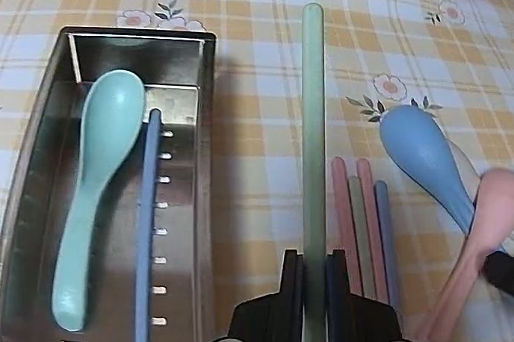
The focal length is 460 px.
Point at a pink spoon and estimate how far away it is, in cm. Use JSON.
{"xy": [503, 199], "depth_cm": 27.8}
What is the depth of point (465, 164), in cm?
30.6
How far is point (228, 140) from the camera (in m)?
0.272
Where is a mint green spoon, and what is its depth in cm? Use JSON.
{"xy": [113, 107], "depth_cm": 24.4}
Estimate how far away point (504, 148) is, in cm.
32.9
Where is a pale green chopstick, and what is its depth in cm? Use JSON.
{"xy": [313, 16], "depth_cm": 15.6}
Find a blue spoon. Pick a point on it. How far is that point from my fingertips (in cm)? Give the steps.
Where the fingertips would meet: at (311, 264), depth ≈ 13.1 cm
Blue spoon: at (412, 137), depth ≈ 28.1 cm
Forward = object depth - fingertip depth = 28.1 - 13.1 = 15.0 cm
Right of the fingertips ≈ 6.3 cm
Down from the fingertips ≈ -3.9 cm
Total distance = sqrt(forward^2 + right^2 + down^2) = sqrt(15.0^2 + 6.3^2 + (-3.9)^2) = 16.7 cm
